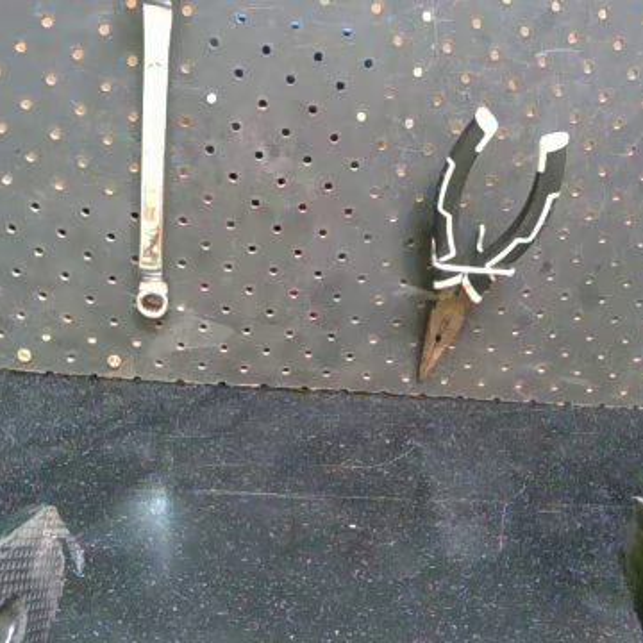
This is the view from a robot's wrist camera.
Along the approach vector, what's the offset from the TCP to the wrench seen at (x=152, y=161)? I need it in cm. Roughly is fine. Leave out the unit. 23
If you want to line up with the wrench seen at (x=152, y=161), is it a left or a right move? left
